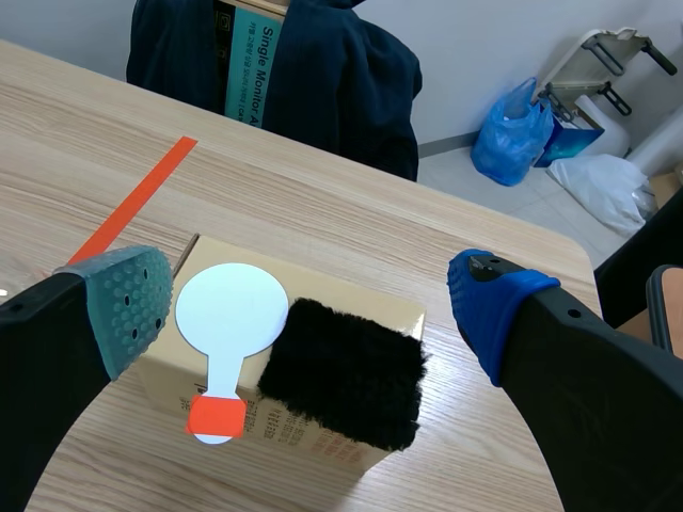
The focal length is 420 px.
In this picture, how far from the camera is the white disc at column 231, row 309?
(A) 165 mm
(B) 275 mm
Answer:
(B)
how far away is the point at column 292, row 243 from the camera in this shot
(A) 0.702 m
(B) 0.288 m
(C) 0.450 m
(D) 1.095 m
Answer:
(C)
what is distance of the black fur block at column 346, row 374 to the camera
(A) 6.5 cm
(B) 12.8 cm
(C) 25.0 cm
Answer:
(C)
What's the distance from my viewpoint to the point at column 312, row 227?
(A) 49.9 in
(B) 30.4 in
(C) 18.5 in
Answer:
(C)
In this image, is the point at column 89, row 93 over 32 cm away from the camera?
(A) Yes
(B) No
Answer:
(A)
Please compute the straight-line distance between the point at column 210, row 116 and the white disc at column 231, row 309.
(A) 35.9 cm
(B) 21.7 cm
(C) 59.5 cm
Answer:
(A)
